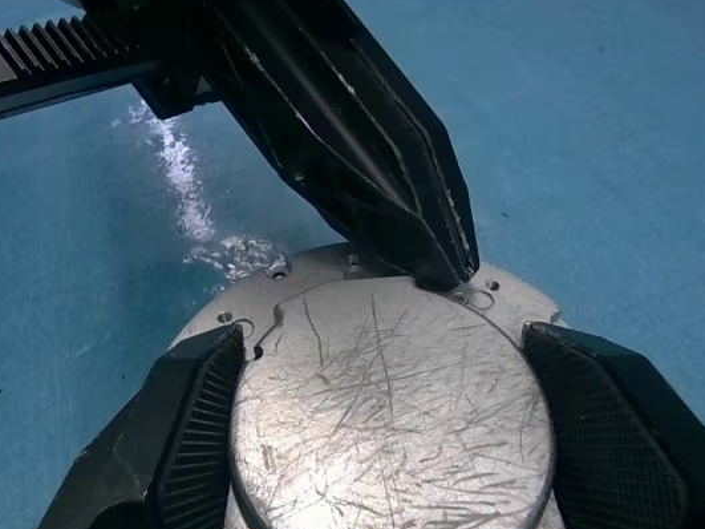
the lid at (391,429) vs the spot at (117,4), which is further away Between the spot at (117,4) and the lid at (391,429), the one that lies farther from the camera is the spot at (117,4).
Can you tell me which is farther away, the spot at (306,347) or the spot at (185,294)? Out of the spot at (306,347) and the spot at (185,294), the one further from the camera is the spot at (185,294).
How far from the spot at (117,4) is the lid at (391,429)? The spot at (117,4) lies at a distance from the lid at (391,429) of about 10.0 cm.
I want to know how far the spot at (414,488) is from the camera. From the viewpoint of this photo, the spot at (414,488) is 7.9 cm away.
